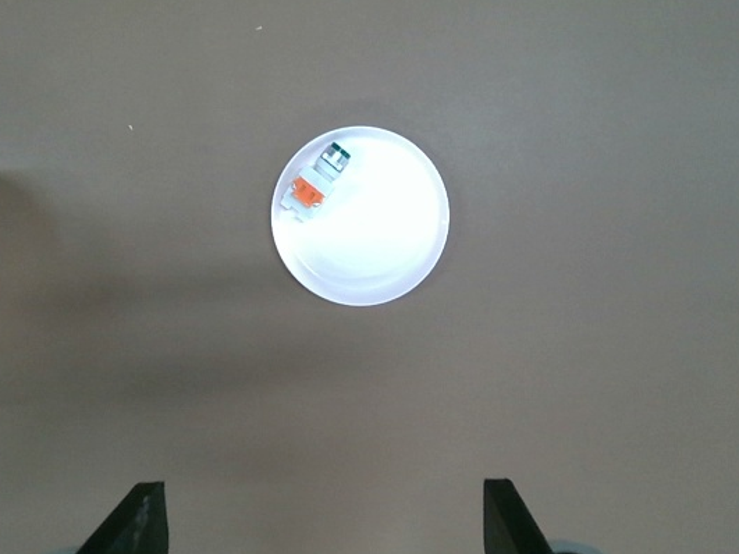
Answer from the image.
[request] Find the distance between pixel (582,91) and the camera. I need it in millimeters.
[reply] 561 mm
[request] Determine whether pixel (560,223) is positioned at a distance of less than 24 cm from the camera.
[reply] no
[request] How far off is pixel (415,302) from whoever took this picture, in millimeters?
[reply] 591 mm
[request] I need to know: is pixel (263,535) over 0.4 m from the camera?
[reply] yes
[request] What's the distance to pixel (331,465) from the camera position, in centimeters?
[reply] 61.6 cm
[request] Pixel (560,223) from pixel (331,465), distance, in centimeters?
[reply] 37.2 cm
